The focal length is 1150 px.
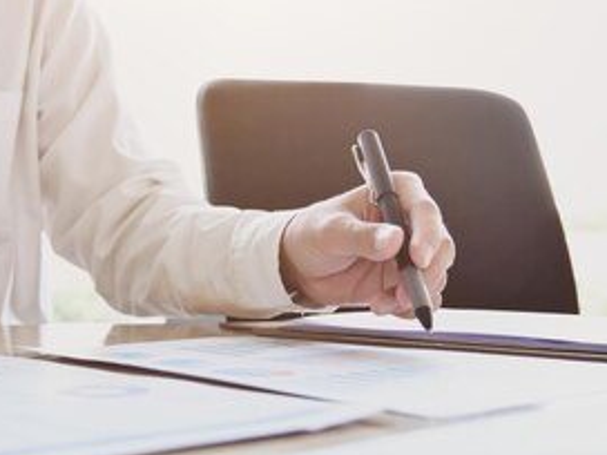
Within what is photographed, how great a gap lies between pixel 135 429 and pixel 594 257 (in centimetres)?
257

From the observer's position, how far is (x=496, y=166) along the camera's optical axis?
159cm

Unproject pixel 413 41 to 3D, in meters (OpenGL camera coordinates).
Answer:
(0.26, 0.45, -2.86)

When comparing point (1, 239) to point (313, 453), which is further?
point (1, 239)

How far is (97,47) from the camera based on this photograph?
1494mm

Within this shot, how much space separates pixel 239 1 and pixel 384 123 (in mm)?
1325

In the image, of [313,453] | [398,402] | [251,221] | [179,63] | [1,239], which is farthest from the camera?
[179,63]

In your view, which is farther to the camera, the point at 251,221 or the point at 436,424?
the point at 251,221

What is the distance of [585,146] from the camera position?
9.52 ft

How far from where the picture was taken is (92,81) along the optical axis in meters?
1.48

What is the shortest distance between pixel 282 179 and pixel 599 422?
92cm

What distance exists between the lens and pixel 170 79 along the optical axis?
8.71 feet

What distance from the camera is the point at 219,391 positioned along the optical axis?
23.3 inches

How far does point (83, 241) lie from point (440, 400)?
886 mm

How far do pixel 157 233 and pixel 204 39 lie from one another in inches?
60.1

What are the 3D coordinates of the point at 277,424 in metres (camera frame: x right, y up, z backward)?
(-0.01, -0.09, -0.50)

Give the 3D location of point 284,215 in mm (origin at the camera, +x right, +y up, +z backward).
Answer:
(-17, 11, -1025)

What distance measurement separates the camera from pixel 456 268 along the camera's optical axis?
59.5 inches

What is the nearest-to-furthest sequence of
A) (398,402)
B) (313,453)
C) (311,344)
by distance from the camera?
(313,453) → (398,402) → (311,344)

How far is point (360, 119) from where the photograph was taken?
1.51 metres

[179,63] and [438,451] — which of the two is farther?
[179,63]

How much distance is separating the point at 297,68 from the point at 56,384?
7.52 ft

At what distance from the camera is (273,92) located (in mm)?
1465
